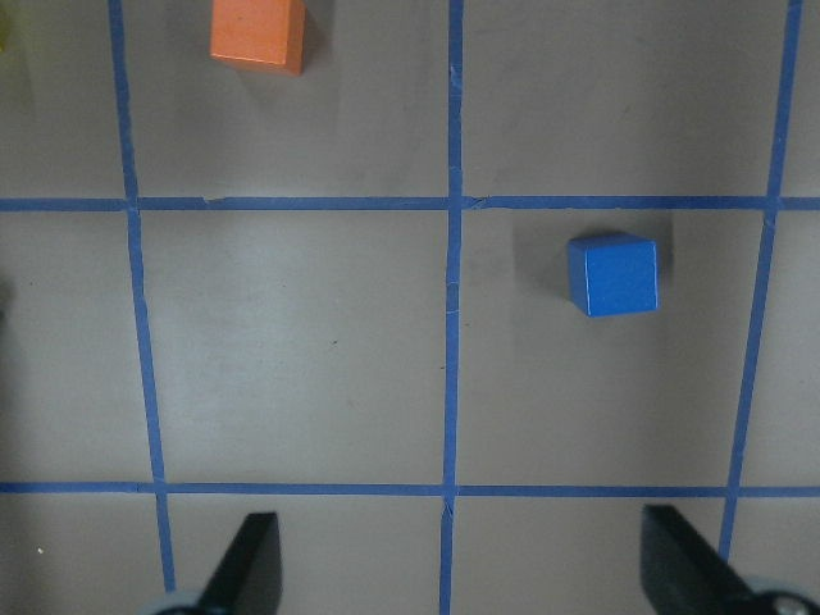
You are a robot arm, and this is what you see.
Operator: Calculate the end-effector-frame translation, excluding approach, that aligns the gripper with the blue block near (613,268).
(A) left by 12.6 cm, down by 5.6 cm
(B) right by 12.6 cm, down by 5.6 cm
(C) right by 12.6 cm, up by 5.6 cm
(D) left by 12.6 cm, up by 5.6 cm
Robot: (C)
Operator: What forward advance puts the fingertips level with the blue block near (613,268)?
(A) 14.9 cm
(B) 26.0 cm
Robot: (B)
